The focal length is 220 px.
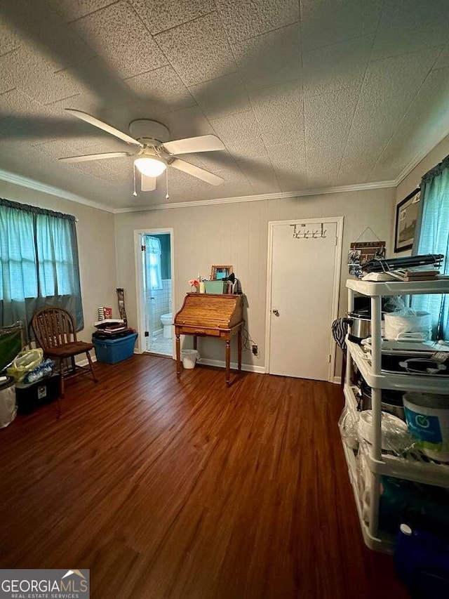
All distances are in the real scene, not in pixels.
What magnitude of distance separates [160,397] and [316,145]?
2862 mm

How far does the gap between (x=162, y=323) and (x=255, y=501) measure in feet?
12.1

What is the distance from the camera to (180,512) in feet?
4.26

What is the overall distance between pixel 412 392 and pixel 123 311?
3895 mm

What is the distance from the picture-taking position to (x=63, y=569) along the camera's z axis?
1029mm

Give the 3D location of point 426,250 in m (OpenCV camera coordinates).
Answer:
(1.43, -0.35, 1.59)

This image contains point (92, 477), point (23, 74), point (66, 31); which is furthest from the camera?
point (92, 477)

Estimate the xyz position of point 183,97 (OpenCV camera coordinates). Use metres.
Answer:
(-0.24, -1.17, 1.29)

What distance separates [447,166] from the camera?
1.40 m

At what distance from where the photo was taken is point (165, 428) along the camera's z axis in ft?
6.62

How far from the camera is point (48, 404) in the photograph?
2.37m

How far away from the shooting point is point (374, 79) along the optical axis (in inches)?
45.9

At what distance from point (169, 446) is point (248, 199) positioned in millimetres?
2938

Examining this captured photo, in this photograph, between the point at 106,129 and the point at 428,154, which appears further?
the point at 428,154

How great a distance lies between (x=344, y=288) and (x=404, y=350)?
187 cm

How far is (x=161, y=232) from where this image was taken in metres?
3.56

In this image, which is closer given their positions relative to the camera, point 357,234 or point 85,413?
point 85,413

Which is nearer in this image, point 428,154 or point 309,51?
point 309,51

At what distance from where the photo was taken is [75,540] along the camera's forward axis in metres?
1.15

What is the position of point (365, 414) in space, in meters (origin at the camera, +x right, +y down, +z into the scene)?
(0.82, 0.66, 1.29)

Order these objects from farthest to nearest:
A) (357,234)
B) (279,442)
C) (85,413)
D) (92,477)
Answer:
(357,234), (85,413), (279,442), (92,477)

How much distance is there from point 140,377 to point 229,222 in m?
2.48

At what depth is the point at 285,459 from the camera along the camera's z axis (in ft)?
5.53
